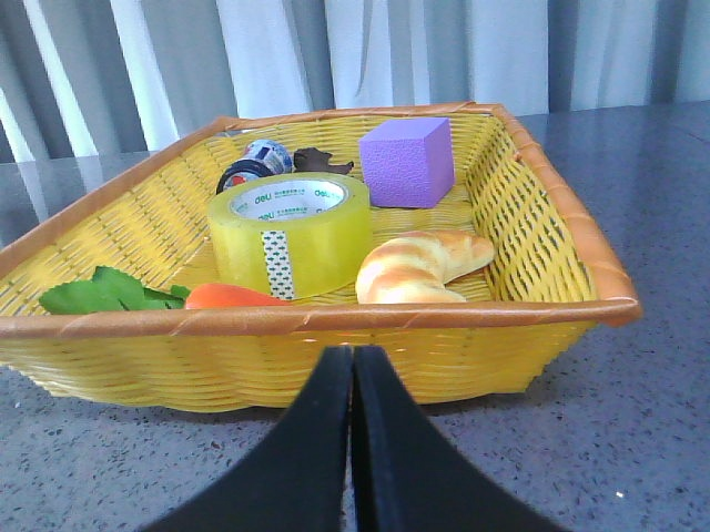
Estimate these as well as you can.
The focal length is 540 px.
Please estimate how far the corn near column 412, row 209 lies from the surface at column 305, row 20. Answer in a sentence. I can't find the corn in this picture.
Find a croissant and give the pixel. column 419, row 266
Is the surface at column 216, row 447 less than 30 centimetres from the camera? Yes.
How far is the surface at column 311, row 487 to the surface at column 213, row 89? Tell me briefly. Just about 73.8 centimetres.
